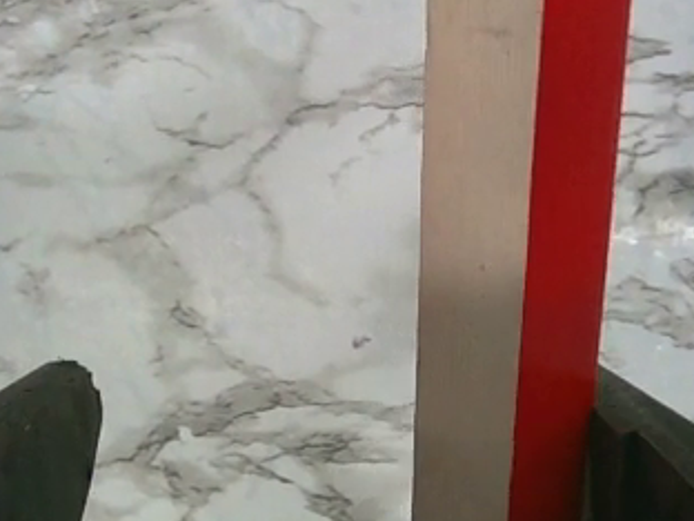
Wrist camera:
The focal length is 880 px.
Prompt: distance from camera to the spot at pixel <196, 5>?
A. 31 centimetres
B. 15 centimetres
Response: A.

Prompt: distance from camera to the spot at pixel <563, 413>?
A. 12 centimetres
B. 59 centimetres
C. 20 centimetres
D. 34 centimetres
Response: A.

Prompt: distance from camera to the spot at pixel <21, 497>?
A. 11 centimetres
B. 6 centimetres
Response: A.

